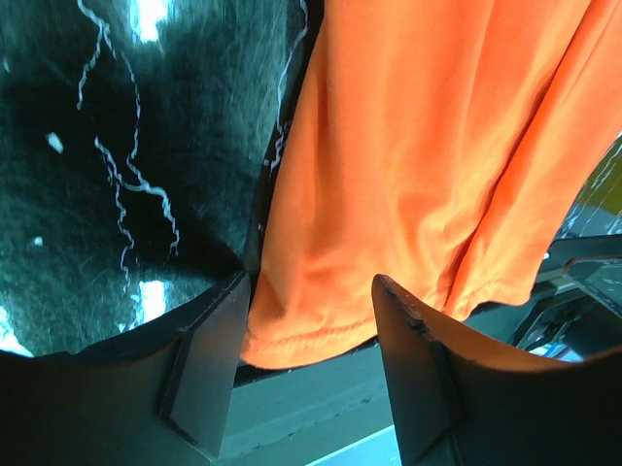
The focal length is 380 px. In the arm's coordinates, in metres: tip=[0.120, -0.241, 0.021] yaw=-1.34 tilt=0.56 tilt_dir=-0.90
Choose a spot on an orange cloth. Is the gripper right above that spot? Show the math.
Orange cloth: pixel (454, 121)
Where the gripper would land: (303, 279)
Gap right in the image ≈ 0.065 m
Gap up in the image ≈ 0.054 m
Image right, in the arm's axes = (cos(yaw), sin(yaw)) = (cos(-1.34), sin(-1.34)) = (0.229, -0.973)
Image up, in the arm's axes = (-sin(yaw), cos(yaw)) = (0.973, 0.229)
Move = gap right × image right + gap up × image up = 0.065 × (0.229, -0.973) + 0.054 × (0.973, 0.229) = (0.067, -0.051) m
New position = tip + move = (0.120, -0.241) + (0.067, -0.051) = (0.187, -0.292) m
Length of the move = √(0.067² + (-0.051)²) = 0.084 m
Lined up (within 0.02 m)? 0.084 ≥ 0.02, so no
